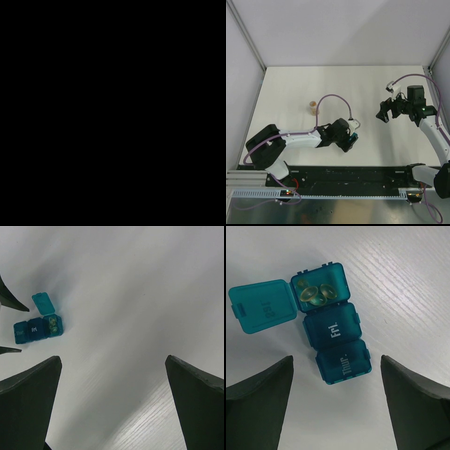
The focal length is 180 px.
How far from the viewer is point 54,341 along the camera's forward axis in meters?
0.341

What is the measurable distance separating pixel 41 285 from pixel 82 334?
5.07 inches

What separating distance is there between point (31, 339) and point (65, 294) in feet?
0.334

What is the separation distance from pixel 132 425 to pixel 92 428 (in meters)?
0.071

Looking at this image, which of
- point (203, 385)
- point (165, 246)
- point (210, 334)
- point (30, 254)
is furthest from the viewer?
point (30, 254)

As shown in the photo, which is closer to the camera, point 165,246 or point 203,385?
point 203,385

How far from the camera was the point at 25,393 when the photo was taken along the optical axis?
0.093 meters

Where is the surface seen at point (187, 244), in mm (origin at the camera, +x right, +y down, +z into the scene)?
(130, -161, 311)

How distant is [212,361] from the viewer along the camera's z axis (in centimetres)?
28.7

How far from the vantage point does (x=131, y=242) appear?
329mm

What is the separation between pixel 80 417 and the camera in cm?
32.0

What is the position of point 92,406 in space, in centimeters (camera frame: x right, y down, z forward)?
(-3.5, 11.9, 31.8)

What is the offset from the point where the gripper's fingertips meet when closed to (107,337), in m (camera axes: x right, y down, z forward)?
(-0.009, -0.018, 0.173)

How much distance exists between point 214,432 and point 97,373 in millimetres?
253

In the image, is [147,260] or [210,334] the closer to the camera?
[210,334]

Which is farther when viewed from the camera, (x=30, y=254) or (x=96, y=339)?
(x=30, y=254)

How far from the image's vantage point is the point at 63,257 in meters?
0.352

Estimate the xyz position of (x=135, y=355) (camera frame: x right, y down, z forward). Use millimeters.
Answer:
(40, 30, 311)

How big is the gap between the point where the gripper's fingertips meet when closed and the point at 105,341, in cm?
17.4

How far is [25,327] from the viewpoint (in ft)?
1.079

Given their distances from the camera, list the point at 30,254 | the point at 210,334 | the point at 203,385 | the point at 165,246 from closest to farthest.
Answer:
the point at 203,385 < the point at 210,334 < the point at 165,246 < the point at 30,254

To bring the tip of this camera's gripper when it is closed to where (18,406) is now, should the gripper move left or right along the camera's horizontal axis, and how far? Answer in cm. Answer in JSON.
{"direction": "left", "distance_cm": 4.5}

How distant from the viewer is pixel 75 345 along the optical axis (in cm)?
33.2

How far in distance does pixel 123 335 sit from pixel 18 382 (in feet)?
0.780

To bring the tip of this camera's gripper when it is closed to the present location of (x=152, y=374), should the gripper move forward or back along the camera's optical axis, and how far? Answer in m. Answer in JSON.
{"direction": "forward", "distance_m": 0.154}

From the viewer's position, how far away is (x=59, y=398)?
330 millimetres

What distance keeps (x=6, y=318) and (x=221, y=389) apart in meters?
0.389
